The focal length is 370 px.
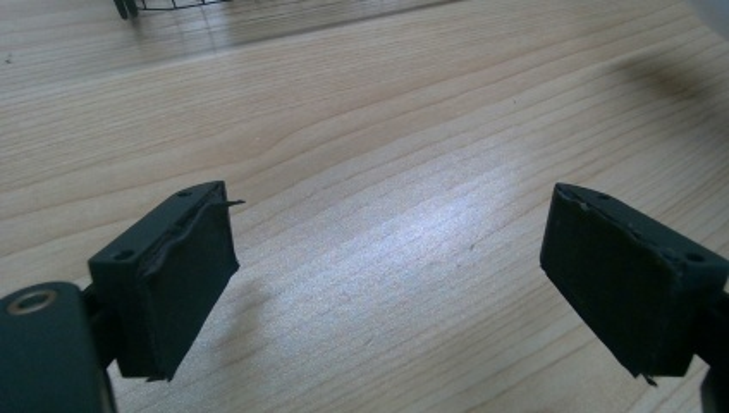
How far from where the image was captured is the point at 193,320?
0.08 m

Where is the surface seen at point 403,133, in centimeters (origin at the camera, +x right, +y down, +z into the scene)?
(1.7, -3.2, 16.1)

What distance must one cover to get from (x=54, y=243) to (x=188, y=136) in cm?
5.7

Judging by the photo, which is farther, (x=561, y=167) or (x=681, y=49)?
(x=681, y=49)

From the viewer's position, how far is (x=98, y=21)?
17.3 cm

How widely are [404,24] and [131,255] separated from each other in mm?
182

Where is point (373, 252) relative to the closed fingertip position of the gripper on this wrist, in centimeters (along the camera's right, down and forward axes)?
(-0.6, 0.8, 1.9)

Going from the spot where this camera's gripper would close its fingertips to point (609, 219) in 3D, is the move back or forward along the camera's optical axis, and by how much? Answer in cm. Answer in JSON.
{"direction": "back", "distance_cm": 4.7}

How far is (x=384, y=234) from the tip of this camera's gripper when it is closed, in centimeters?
2.3

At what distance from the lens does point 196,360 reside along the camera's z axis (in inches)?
4.26

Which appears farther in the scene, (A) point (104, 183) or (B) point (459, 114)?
(B) point (459, 114)

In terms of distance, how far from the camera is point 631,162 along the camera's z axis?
6.64 inches

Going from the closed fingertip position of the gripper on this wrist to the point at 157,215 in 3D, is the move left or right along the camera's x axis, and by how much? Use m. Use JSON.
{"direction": "left", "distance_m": 0.053}

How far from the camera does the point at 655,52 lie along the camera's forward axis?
0.21 metres

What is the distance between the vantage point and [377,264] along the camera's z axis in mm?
130

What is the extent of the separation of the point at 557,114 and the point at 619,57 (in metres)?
0.07

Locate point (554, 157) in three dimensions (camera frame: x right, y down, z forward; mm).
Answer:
(84, -22, 164)

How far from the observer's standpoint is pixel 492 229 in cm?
14.2

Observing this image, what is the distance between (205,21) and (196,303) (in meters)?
0.16

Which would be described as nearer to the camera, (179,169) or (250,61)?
(179,169)

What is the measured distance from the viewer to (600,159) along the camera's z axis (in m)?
0.17

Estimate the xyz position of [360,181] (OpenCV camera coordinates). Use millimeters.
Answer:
(-2, -10, 146)

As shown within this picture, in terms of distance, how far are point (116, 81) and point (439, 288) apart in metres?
0.16

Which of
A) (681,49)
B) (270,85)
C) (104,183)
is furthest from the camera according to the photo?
(681,49)

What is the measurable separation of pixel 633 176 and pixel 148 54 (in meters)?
0.22

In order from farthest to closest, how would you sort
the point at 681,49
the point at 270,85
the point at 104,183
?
the point at 681,49
the point at 270,85
the point at 104,183

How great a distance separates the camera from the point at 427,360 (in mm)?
116
